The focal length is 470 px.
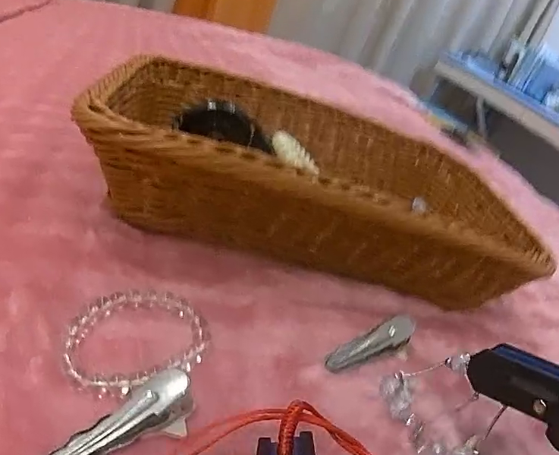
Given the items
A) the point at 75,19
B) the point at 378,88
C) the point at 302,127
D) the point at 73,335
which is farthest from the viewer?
the point at 378,88

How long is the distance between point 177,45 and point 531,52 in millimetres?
2016

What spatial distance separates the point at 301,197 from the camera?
21.4 cm

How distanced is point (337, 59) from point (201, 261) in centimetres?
137.2

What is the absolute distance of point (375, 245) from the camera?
24.6 cm

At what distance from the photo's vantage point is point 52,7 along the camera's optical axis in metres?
0.958

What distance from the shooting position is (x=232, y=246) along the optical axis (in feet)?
0.831

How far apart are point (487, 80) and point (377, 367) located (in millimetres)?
1983

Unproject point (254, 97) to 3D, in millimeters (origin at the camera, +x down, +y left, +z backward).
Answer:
(-105, 20, -367)

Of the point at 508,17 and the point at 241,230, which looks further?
the point at 508,17

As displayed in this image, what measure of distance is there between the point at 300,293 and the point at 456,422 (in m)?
0.102

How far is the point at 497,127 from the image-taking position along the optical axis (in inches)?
91.65

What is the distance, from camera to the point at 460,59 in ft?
6.729

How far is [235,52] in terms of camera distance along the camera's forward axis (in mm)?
930

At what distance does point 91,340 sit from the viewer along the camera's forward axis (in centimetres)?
16.4

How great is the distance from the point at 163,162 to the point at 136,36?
0.704 metres

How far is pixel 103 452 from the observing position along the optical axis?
0.407 ft

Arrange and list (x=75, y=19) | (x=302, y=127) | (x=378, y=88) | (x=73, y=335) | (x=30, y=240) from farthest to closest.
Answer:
(x=378, y=88) > (x=75, y=19) > (x=302, y=127) > (x=30, y=240) > (x=73, y=335)

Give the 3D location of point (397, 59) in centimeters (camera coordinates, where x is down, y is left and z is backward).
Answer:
(-85.9, -56.7, -218.6)

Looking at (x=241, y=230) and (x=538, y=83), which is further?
(x=538, y=83)

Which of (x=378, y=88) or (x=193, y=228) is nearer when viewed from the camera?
(x=193, y=228)

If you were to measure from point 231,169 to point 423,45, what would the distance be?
7.490 feet

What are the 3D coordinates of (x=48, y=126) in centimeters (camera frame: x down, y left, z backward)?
(-8.6, 17.5, -32.7)
